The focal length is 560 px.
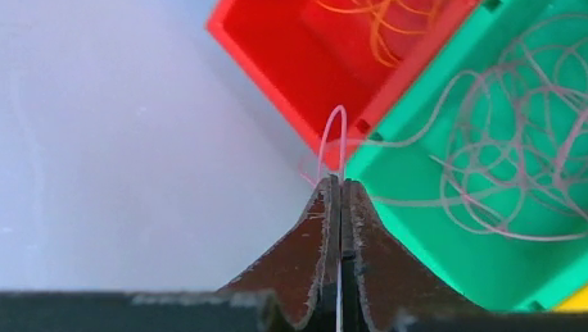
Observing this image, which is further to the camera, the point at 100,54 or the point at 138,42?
the point at 138,42

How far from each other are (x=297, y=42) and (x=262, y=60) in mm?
43

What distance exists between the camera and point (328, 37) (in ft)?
1.214

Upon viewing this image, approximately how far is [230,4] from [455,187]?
0.575 feet

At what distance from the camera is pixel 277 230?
35.9 centimetres

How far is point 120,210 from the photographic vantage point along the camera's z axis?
30.2 cm

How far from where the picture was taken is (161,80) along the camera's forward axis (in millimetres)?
375

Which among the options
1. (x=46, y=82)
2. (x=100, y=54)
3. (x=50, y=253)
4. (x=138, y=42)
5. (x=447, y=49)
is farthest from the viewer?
(x=138, y=42)

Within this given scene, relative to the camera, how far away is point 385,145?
0.933 ft

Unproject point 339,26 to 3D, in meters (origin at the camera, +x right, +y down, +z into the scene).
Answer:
(0.031, -0.093, 0.363)

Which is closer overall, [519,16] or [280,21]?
[519,16]

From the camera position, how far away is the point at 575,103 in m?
0.291

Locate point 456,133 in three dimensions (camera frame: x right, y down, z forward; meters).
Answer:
(0.101, -0.020, 0.336)

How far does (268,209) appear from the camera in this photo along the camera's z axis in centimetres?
36.5

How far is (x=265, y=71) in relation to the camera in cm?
31.6

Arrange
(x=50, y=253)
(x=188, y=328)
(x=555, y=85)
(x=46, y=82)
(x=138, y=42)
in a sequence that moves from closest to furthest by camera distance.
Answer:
(x=188, y=328)
(x=50, y=253)
(x=555, y=85)
(x=46, y=82)
(x=138, y=42)

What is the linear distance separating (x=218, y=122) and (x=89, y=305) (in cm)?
35.4

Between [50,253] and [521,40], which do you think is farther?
[521,40]

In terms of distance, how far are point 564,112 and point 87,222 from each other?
259 mm

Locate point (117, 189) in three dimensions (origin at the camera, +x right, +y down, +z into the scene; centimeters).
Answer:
(-9.4, 1.2, 30.9)

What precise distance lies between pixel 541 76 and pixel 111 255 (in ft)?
0.806

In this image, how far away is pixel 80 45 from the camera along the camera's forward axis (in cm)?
35.1

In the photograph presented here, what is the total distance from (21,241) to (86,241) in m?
0.029
